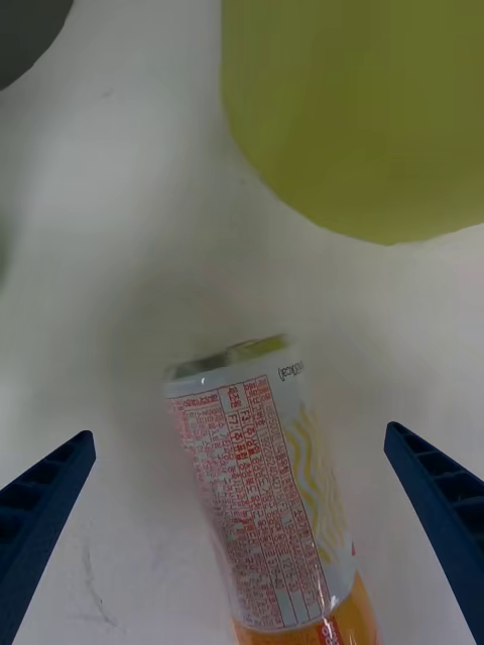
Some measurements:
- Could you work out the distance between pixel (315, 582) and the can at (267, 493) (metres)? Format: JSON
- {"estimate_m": 0.032}
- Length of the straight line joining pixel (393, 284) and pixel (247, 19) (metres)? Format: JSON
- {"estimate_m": 0.132}
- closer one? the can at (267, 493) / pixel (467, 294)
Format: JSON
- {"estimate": "can at (267, 493)"}
